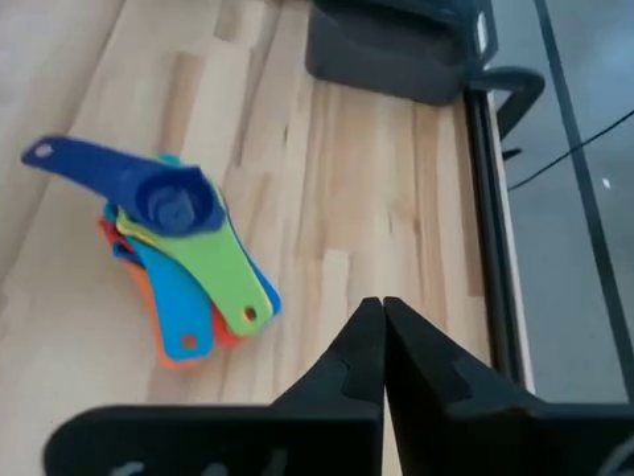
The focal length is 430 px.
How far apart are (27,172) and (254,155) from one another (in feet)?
0.61

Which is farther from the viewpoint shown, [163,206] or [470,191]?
[470,191]

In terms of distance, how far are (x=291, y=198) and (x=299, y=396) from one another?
0.34 meters

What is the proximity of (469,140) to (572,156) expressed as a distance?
5.185ft

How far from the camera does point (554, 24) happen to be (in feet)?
7.06

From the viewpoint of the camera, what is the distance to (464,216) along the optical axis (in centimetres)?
42.8

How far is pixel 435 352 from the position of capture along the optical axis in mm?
73

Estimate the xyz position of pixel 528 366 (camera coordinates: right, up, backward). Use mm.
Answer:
(189, -115, -366)

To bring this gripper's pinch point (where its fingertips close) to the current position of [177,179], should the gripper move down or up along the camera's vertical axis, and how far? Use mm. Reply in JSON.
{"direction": "up", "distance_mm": 60}

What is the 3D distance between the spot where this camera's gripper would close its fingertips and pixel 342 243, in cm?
28.0

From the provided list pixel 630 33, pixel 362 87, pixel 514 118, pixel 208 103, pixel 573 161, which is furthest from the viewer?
pixel 630 33

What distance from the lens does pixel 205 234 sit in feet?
0.95

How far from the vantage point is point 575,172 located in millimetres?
1706

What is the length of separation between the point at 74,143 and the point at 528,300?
1.43 metres

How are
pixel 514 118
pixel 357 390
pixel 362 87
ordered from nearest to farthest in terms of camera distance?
pixel 357 390 → pixel 362 87 → pixel 514 118

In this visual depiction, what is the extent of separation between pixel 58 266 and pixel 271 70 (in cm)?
27.7

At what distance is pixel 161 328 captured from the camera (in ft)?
0.88

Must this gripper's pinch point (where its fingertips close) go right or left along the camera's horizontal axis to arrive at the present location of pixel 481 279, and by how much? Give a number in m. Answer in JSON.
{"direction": "right", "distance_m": 0.140}

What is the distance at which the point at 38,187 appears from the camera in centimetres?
35.8

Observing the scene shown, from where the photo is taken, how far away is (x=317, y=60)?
1.456 feet

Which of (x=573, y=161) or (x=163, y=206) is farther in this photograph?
(x=573, y=161)

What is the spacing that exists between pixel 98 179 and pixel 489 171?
1.194 feet

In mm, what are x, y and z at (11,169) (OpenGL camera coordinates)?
(-246, 55, -360)

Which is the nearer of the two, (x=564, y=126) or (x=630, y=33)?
(x=564, y=126)

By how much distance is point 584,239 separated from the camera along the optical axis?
5.098ft

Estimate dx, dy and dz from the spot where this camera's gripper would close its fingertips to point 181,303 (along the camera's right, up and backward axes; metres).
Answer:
(-0.103, -0.022, -0.168)

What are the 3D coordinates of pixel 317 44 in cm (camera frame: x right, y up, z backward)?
(0.1, 19.4, -42.9)
